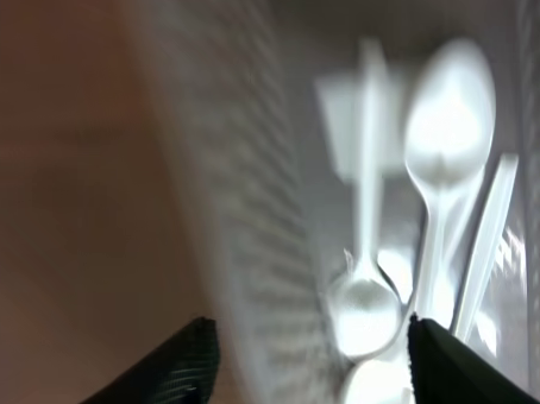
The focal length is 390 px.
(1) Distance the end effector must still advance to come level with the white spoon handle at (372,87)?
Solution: 119 millimetres
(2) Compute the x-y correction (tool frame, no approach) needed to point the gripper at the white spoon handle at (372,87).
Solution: 31 millimetres right, 40 millimetres up
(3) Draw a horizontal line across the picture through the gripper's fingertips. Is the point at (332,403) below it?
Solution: yes
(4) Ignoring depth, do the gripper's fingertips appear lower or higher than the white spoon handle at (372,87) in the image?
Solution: lower
